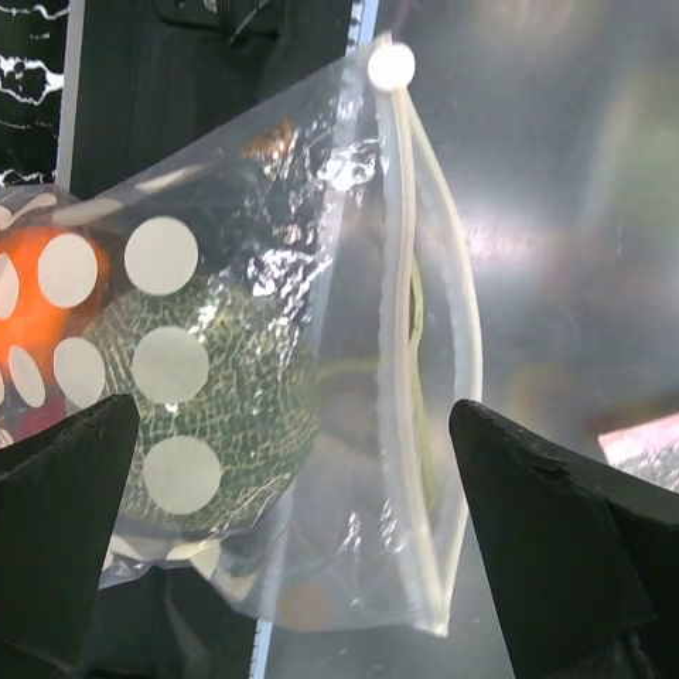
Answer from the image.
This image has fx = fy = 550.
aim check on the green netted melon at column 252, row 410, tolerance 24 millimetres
nope

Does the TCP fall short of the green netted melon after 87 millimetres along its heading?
nope

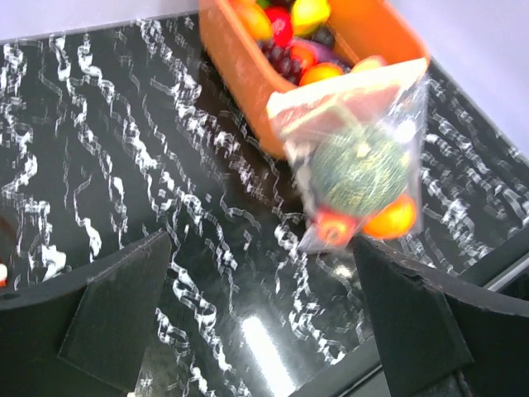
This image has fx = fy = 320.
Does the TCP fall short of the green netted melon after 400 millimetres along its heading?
nope

